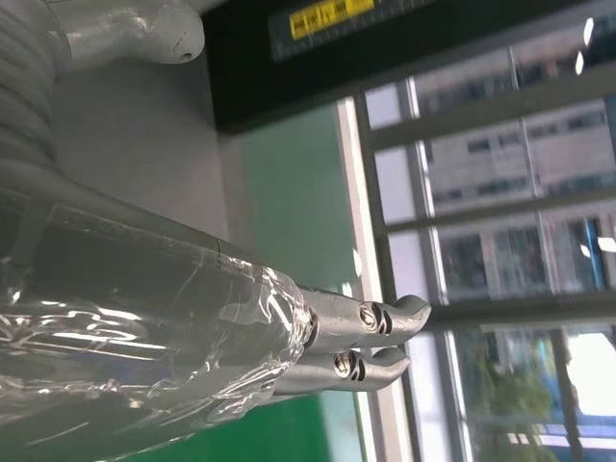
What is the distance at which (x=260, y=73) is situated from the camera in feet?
1.456

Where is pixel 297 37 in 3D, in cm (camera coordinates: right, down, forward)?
(-0.9, -19.5, 42.0)

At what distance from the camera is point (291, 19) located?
16.66 inches

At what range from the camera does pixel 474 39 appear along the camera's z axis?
0.337m

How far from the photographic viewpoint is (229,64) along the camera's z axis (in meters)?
0.465

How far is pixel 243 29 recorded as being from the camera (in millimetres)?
455

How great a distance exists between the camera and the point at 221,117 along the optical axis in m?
0.474

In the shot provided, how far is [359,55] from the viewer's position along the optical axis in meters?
0.391

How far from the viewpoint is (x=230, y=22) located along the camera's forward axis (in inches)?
18.28

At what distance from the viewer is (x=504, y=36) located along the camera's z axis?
32.8 cm
